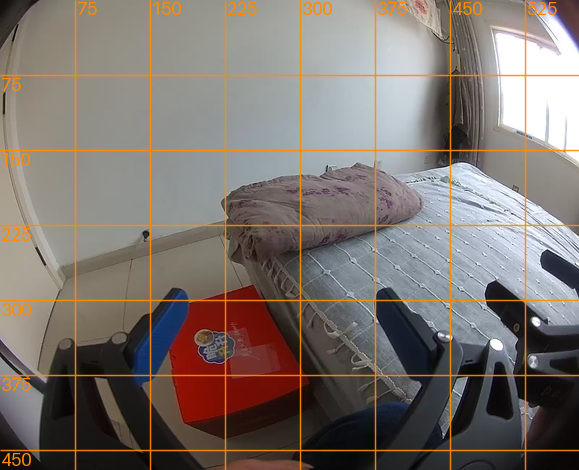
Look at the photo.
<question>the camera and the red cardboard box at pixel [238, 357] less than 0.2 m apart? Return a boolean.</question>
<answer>false</answer>
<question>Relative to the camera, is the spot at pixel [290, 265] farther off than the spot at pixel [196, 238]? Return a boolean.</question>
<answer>false</answer>
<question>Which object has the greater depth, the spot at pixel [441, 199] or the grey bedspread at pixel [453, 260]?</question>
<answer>It would be the spot at pixel [441, 199].</answer>
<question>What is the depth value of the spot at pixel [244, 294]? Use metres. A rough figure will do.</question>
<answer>Looks like 0.52 m.</answer>
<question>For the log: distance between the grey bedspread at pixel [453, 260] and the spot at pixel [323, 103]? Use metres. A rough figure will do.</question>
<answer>roughly 1.24 m</answer>
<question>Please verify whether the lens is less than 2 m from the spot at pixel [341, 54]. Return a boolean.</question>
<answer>true</answer>
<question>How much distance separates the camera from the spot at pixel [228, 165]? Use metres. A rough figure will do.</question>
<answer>1.20 m, roughly.</answer>
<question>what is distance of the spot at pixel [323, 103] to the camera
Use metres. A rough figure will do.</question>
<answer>Somewhere near 1.25 m.</answer>
